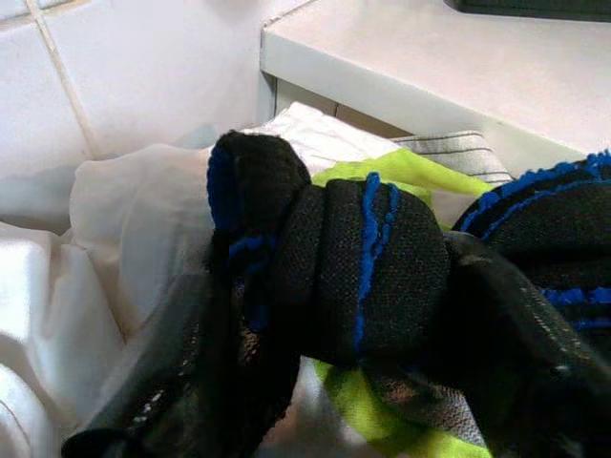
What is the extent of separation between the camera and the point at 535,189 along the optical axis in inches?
3.74

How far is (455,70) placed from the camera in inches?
11.08

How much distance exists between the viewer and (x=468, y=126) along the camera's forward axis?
0.851 ft

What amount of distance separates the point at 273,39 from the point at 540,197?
10.48 inches

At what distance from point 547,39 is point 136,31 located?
1.104ft

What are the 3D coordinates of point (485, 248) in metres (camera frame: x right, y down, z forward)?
(0.041, 0.005, 0.082)

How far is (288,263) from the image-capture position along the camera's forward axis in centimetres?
6.9

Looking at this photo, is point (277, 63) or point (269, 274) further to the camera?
point (277, 63)

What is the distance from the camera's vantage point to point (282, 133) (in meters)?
0.227

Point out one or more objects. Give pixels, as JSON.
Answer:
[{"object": "yellow-green cloth", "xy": [383, 171]}]

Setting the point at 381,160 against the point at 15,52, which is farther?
the point at 381,160

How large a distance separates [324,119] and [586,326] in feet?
0.620

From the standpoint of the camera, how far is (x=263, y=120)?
37.7cm

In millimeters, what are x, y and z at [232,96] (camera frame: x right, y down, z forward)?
(-55, -107, 319)

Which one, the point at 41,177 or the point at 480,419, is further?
the point at 41,177

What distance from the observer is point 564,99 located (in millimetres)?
263

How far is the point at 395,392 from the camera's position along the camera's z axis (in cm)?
8.7

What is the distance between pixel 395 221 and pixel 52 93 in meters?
0.195
